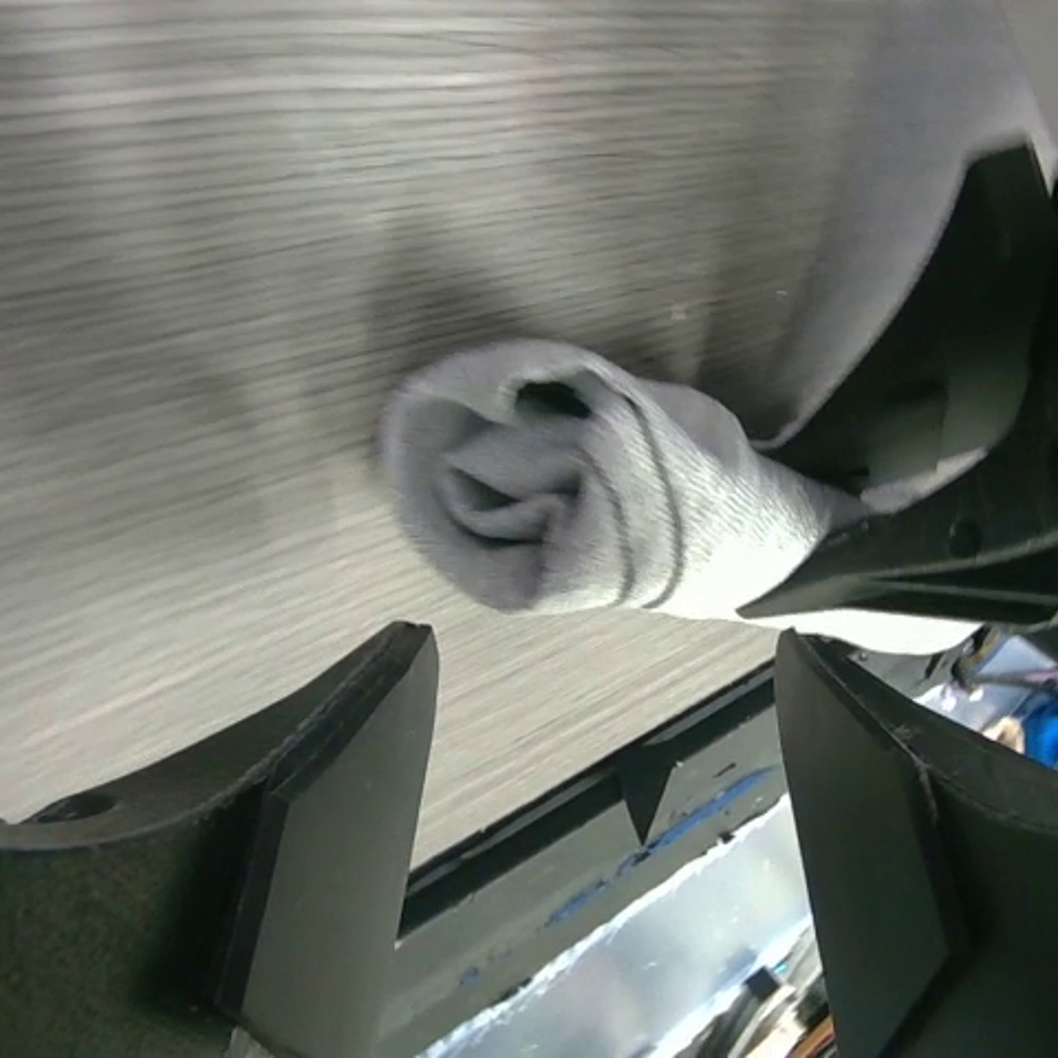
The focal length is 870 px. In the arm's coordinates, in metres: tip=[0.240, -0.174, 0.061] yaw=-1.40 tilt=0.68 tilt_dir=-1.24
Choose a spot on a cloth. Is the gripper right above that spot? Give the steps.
Cloth: at (560, 483)
Where the gripper would land: (482, 519)
Error right in the picture ≈ 0.014 m
Error up in the picture ≈ 0.008 m
Picture right, in the arm's axes = (cos(yaw), sin(yaw)) = (cos(-1.40), sin(-1.40)) = (0.170, -0.985)
Picture up, in the arm's axes = (-sin(yaw), cos(yaw)) = (0.985, 0.170)
Move = error right · picture right + error up · picture up = 0.014 · (0.170, -0.985) + 0.008 · (0.985, 0.170) = (0.010, -0.012) m
Target = tip + move = (0.240, -0.174) + (0.010, -0.012) = (0.250, -0.186) m
Distance to move = √(0.010² + (-0.012)²) = 0.016 m
Lined up (within 0.02 m)? 0.016 < 0.02, so yes
